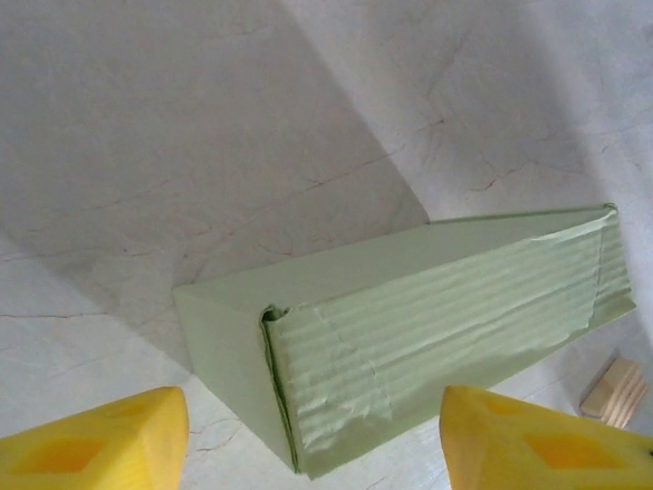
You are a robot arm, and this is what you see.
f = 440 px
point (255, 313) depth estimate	100 millimeters
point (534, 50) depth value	318 millimeters
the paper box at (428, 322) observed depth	120 millimeters
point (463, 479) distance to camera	83 millimeters
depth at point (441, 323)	123 millimeters
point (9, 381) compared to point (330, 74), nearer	point (9, 381)
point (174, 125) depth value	188 millimeters
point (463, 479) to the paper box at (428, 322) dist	44 millimeters
